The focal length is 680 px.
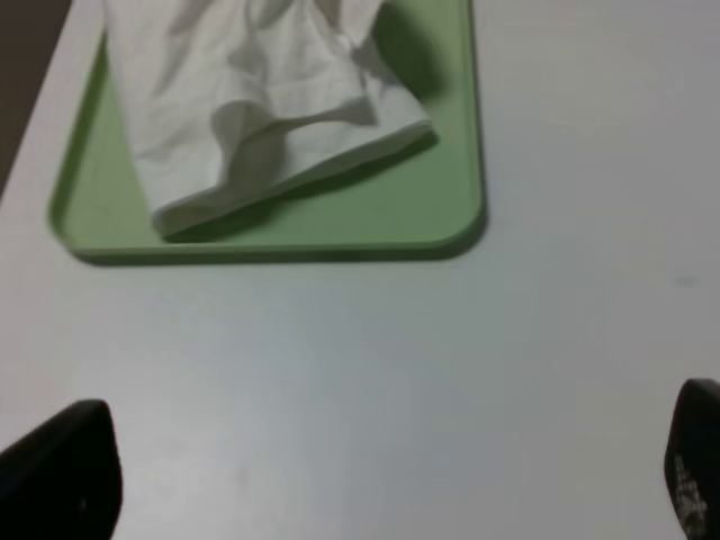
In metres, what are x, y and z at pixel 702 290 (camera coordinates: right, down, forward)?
(0.175, 0.008, 0.359)

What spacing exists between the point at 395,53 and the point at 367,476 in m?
0.269

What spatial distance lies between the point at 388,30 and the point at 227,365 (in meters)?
0.244

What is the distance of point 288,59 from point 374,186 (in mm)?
90

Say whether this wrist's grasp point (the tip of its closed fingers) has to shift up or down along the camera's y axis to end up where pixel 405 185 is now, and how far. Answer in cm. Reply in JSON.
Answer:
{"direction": "up", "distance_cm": 8.2}

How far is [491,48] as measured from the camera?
0.448 meters

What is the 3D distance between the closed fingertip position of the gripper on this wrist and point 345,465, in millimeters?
203

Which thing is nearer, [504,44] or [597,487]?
[597,487]

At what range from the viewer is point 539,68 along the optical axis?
0.439 m

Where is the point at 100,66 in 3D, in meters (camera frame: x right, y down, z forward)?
(-0.172, -0.135, 0.446)

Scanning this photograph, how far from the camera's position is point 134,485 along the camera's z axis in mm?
316

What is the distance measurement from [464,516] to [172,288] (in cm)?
18.8

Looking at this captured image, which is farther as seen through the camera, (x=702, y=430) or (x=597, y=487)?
(x=597, y=487)

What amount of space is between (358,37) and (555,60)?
132 millimetres

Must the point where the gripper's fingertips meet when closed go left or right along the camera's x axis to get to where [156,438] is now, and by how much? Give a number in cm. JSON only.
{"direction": "left", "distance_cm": 10.3}

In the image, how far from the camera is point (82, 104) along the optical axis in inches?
16.68

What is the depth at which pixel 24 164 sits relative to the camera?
412 millimetres

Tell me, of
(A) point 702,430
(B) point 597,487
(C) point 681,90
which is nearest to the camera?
(A) point 702,430

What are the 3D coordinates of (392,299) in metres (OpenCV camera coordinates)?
(0.014, 0.013, 0.360)

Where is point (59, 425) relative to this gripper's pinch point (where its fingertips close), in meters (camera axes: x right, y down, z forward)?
(-0.052, -0.006, -0.015)

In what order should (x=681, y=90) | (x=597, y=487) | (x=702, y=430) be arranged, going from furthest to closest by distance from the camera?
(x=681, y=90)
(x=597, y=487)
(x=702, y=430)

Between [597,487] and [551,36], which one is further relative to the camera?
[551,36]

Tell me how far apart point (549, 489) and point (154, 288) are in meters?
0.223

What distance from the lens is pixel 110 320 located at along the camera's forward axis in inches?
14.12

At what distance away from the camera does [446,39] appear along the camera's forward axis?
45.3 cm

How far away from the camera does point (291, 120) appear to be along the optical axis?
1.290ft

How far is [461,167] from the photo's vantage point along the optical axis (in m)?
0.402
